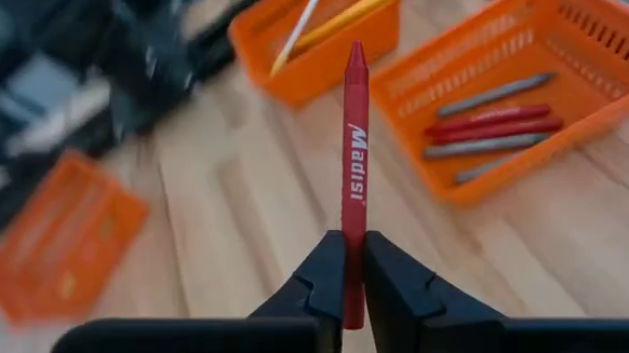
Of the two, the spot at pixel (103, 96) and the spot at pixel (342, 268), the one nearest the camera is the spot at pixel (342, 268).
In this photo, of the spot at pixel (497, 199) and the spot at pixel (384, 328), the more distant one is the spot at pixel (497, 199).
The spot at pixel (352, 338) lies at roughly 9.3 inches from the camera.
The spot at pixel (370, 148) is at a depth of 11.8 inches.
The 3D distance between the spot at pixel (384, 328) and the spot at pixel (497, 199) comes to 7.5 inches.
From the viewpoint of this photo, the spot at pixel (492, 179) is 8.0 inches away.
